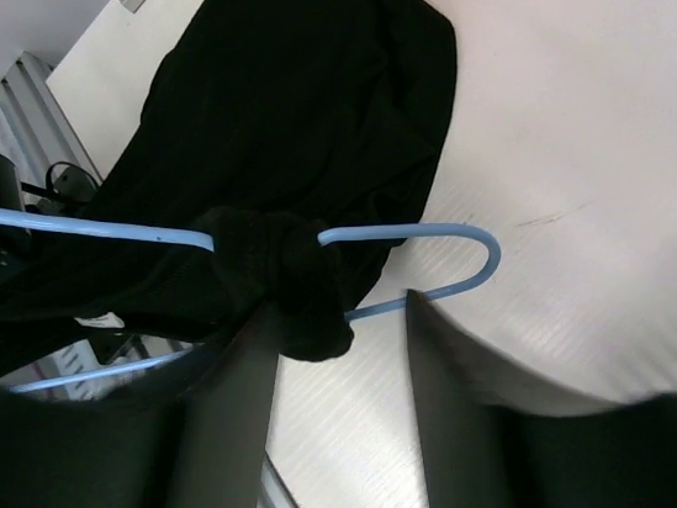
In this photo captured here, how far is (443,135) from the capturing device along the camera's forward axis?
0.320 meters

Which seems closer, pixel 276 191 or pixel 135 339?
pixel 276 191

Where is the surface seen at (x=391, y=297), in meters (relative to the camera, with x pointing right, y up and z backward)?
(0.034, -0.028, -0.312)

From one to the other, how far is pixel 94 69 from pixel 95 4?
12.7cm

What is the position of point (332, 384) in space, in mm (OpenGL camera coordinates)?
(-4, -85, -317)

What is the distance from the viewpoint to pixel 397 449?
11.41 inches

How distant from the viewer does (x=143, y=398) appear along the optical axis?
7.1cm

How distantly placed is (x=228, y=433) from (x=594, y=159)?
0.271 meters

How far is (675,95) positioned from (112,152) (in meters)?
0.456

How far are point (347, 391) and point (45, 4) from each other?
559mm

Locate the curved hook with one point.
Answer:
(493, 259)

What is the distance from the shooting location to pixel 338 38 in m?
0.355

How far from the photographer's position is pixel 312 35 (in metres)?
0.365

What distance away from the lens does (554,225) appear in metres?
0.280

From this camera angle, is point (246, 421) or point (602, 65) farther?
point (602, 65)

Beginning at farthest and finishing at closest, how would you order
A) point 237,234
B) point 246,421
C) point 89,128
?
1. point 89,128
2. point 237,234
3. point 246,421

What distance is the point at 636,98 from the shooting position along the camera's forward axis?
10.85 inches

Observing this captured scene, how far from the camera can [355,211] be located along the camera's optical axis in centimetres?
32.7
